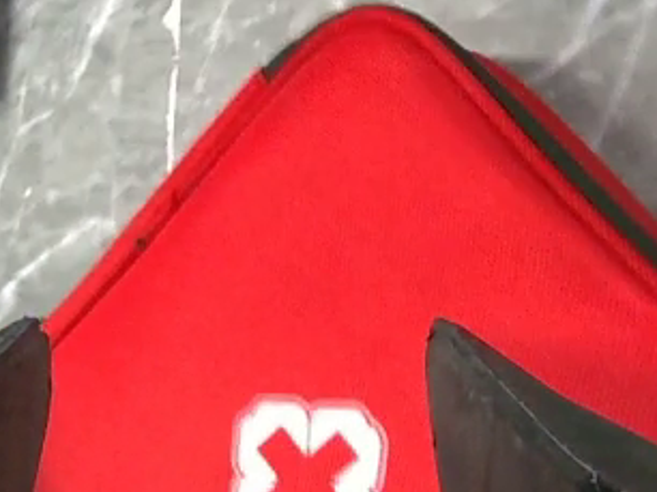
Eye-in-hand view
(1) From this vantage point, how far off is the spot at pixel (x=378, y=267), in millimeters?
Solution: 261 millimeters
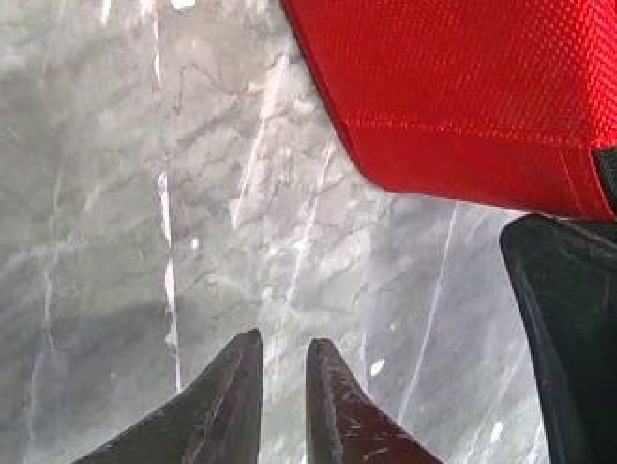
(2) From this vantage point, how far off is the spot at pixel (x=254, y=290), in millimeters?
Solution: 210 millimeters
